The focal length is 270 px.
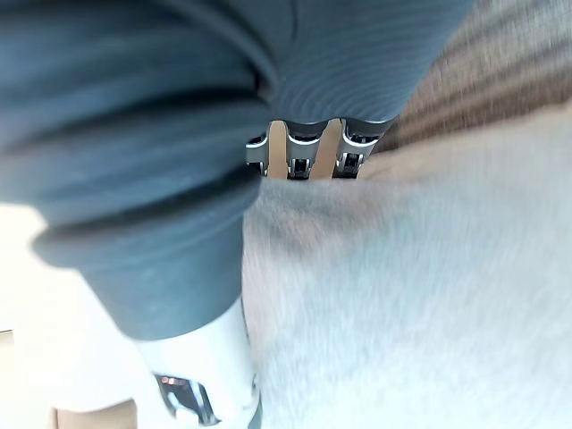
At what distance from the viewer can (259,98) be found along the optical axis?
6.4cm

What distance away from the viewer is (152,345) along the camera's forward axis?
0.206 ft

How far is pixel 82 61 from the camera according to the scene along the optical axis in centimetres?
3.8

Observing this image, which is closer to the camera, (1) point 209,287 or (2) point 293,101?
(1) point 209,287

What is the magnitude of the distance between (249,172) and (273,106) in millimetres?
21

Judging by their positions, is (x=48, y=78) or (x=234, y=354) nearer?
(x=48, y=78)

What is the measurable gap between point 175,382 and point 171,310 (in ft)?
0.08

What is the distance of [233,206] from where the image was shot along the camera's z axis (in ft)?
0.21

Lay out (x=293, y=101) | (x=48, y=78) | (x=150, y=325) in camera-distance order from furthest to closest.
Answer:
1. (x=293, y=101)
2. (x=150, y=325)
3. (x=48, y=78)

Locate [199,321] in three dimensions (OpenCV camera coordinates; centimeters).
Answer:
(-1.9, 2.3, 6.6)

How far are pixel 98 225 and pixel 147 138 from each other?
19 mm

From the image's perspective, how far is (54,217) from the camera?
5.0cm

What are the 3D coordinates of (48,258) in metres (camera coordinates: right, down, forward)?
(-0.043, 0.006, 0.051)

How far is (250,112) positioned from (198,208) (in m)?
0.03

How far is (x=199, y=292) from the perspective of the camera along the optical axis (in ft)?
0.21

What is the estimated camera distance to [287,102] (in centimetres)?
9.1

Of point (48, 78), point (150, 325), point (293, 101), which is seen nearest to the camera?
point (48, 78)

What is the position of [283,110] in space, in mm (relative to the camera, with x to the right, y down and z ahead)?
(1, -41, 95)

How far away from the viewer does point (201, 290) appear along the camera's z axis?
0.213 feet

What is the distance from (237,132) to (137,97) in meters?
0.02

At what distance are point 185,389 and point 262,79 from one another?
7.9cm

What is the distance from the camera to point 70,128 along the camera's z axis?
0.139ft
